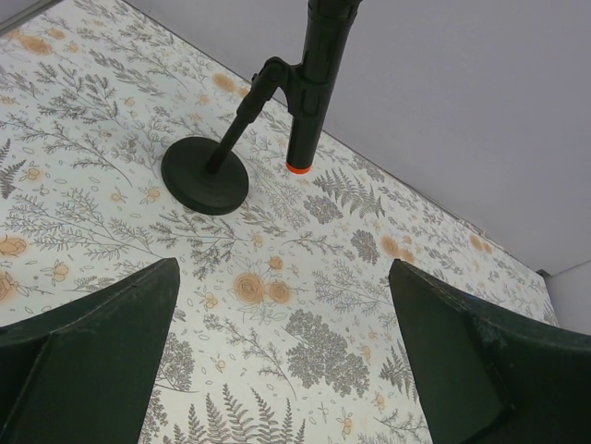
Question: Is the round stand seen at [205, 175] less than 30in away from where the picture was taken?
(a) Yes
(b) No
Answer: a

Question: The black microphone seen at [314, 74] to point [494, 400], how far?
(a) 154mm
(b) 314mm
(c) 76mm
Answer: b

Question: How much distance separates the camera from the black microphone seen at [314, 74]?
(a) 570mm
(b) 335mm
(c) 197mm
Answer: b

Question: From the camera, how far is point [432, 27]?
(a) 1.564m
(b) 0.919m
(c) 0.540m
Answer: c

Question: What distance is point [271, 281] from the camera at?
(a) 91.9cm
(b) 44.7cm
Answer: b

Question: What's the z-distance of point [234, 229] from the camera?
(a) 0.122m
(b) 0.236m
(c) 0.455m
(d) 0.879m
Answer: c

